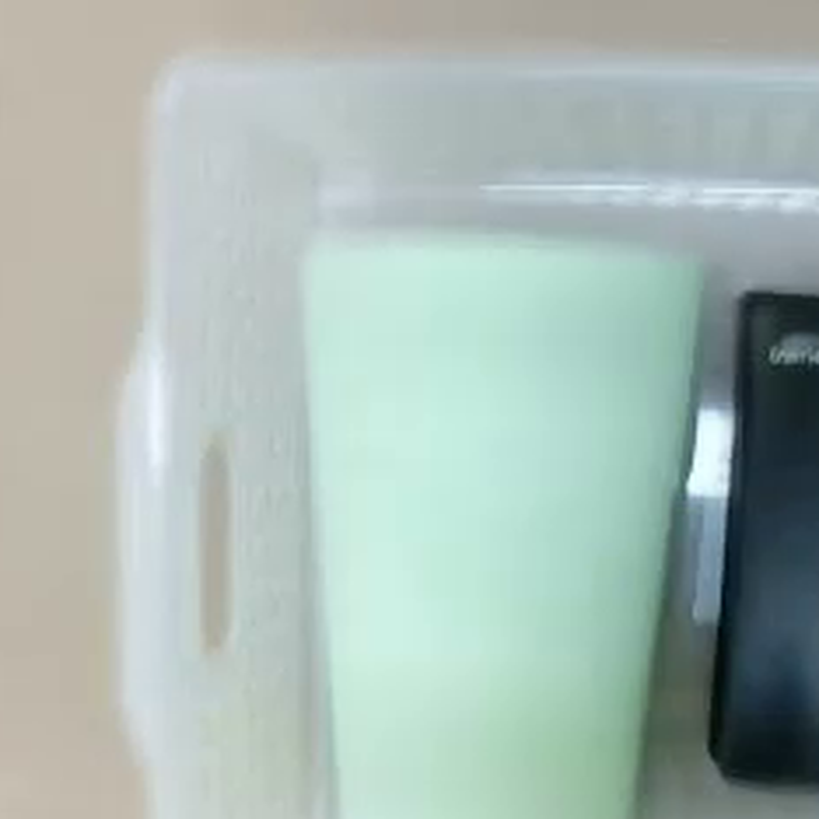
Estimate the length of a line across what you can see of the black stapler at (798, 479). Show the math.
Real size ≈ 11.2 cm
Edges: (777, 787), (811, 295)
Size in pixels = √((811 − 777)² + (787 − 295)²) = 493 px
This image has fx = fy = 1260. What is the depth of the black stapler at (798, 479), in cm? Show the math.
Distance from the camera = focal length × real size ÷ size in pixels = 1260 × 11.2 ÷ 493 = 28.6 cm
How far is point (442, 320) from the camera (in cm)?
25.1
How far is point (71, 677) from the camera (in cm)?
34.8
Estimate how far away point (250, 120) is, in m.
0.26
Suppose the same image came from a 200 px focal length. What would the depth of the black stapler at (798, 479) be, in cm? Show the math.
Distance from the camera = focal length × real size ÷ size in pixels = 200 × 11.2 ÷ 493 = 4.5 cm
